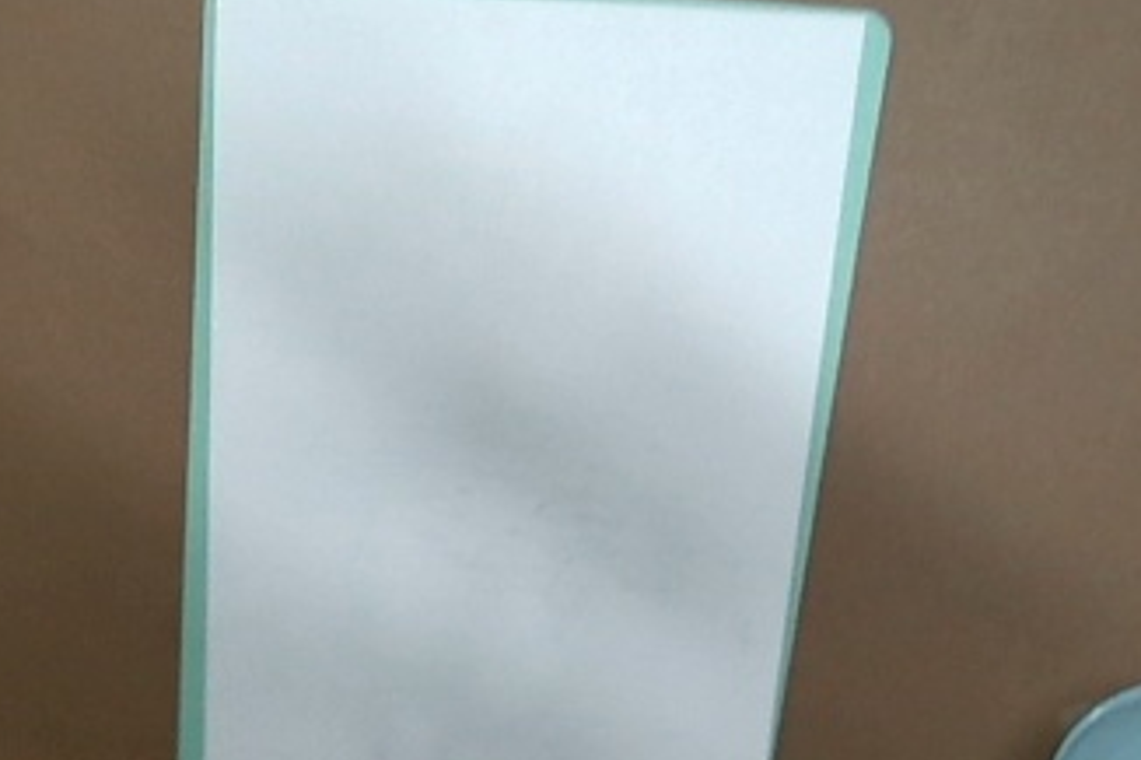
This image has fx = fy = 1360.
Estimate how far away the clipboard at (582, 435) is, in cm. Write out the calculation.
Real span ≈ 22.1 cm
Opposite edges: (192, 404), (820, 454)
Span in the image = sqrt((820 - 192)^2 + (454 - 404)^2) = 630 px
Distance from the camera = focal length * real span / span in the image = 1360 * 22.1 / 630 = 47.7 cm
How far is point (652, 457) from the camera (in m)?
0.47
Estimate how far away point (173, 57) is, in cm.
45.8
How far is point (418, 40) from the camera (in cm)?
44.4
